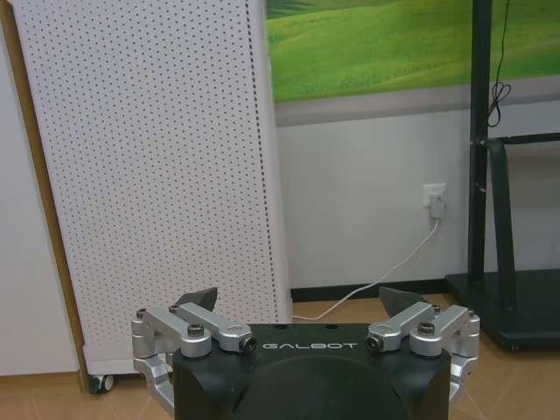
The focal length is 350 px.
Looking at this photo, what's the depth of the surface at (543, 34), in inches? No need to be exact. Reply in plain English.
Relative to the camera, the surface at (543, 34) sits at a depth of 45 inches.
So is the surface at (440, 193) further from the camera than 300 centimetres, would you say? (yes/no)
no
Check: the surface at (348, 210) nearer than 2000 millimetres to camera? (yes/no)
yes
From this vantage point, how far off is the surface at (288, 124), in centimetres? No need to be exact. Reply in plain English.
The range from the camera to the surface at (288, 124) is 124 centimetres.
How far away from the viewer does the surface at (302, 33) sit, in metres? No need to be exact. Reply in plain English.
The surface at (302, 33) lies at roughly 1.18 metres from the camera.
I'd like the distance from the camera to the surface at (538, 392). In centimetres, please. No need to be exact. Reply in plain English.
In this image, the depth of the surface at (538, 392) is roughly 81 centimetres.
